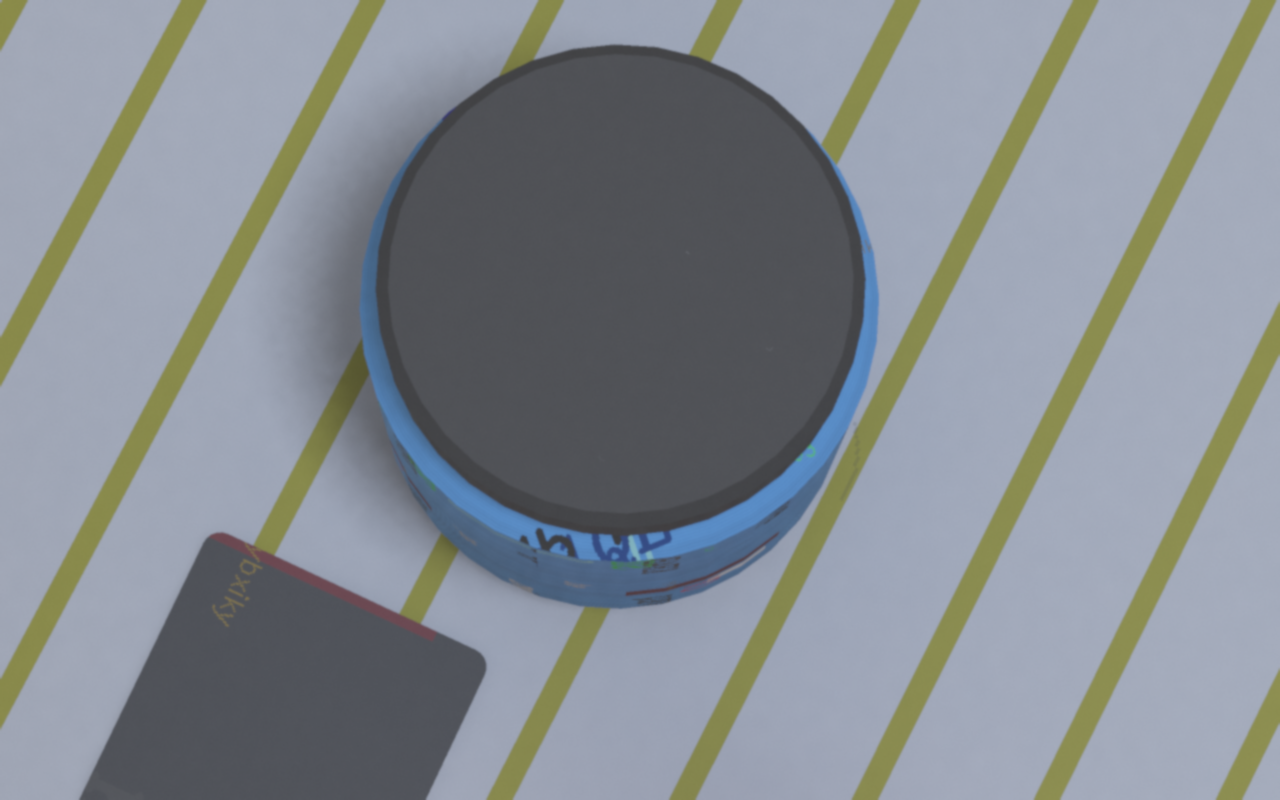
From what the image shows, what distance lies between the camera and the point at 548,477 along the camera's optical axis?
0.689 metres

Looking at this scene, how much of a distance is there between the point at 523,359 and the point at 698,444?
0.030 meters

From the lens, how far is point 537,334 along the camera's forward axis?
69.2 centimetres

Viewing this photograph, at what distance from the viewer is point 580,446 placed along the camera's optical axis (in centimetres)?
69.0

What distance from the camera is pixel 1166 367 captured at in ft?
2.614

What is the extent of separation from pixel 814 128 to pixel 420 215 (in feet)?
0.416

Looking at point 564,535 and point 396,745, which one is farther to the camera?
point 396,745

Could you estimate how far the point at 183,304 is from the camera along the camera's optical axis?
796 mm

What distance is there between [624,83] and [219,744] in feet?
0.509

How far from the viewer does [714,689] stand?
31.01 inches

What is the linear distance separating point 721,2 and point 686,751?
0.133m

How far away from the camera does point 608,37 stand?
804 mm

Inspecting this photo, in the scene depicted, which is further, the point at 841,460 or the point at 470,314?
the point at 841,460

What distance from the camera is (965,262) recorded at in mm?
799

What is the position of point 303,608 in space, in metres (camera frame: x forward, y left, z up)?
(0.787, 0.058, -0.036)

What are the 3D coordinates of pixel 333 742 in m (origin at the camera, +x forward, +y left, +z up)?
(0.784, 0.053, -0.059)

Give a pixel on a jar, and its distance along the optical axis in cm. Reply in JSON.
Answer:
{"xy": [618, 323], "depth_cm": 69.2}

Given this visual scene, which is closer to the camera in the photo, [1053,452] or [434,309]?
[434,309]
